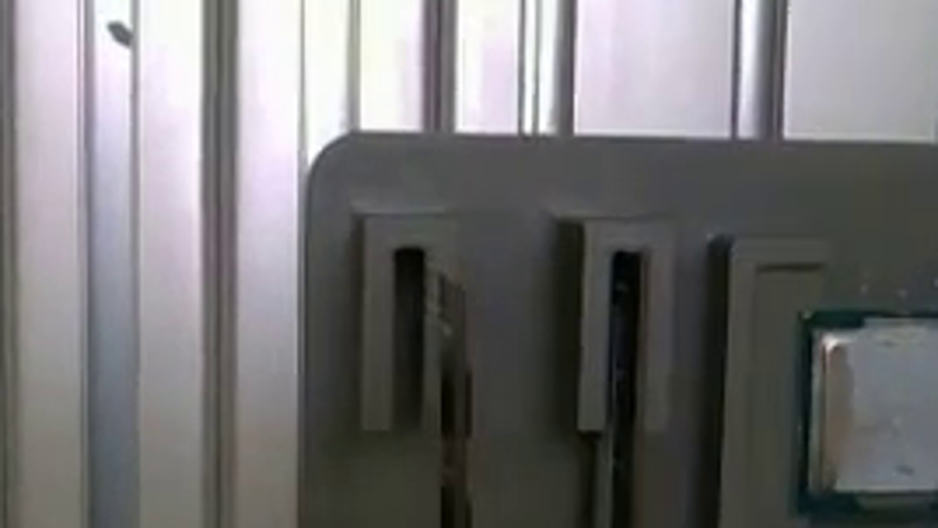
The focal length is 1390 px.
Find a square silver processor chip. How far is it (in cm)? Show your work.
Position in the image: (897, 386)
Edge pixels: (901, 316), (901, 505)
Apparent span = 505 - 316 = 189 px
Physical span ≈ 3.3 cm
Depth = focal length * physical span / apparent span = 1390 * 3.3 / 189 = 24.3 cm
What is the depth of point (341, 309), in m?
0.244
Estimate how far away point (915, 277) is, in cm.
24.5
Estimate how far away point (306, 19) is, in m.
0.248
